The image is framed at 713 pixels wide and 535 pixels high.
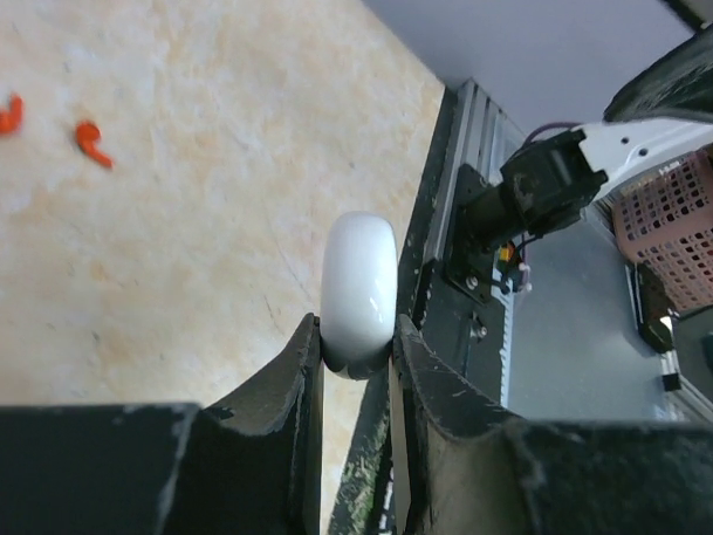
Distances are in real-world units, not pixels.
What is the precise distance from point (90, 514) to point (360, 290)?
0.088 meters

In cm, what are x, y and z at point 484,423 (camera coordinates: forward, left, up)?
(6.9, -1.9, -2.4)

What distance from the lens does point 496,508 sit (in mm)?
48

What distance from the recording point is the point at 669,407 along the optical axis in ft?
2.343

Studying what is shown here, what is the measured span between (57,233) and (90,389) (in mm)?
94

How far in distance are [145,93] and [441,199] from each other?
1.095 ft

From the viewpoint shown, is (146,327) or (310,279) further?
(310,279)

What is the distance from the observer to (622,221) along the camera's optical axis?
0.856 m

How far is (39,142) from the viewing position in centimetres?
28.0

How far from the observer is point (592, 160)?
42.3 centimetres

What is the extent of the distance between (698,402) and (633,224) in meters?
0.317

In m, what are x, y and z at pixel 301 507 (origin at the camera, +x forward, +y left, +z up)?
(0.086, 0.010, -0.045)

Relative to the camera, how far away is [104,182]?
0.296 metres

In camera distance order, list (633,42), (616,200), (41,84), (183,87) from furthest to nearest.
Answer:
(616,200) > (633,42) > (183,87) > (41,84)

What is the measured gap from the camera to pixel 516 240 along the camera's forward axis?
611mm

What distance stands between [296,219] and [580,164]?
26.9 centimetres

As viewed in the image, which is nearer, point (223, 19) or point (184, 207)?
point (184, 207)

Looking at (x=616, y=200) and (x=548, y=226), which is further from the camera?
(x=616, y=200)

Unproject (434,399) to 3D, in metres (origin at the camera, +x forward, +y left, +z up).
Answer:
(0.082, -0.014, -0.024)

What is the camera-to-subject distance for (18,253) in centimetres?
25.1

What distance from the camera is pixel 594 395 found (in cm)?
58.1

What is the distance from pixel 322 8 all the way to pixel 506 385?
1.568ft

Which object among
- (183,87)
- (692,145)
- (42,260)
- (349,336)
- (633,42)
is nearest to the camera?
(349,336)
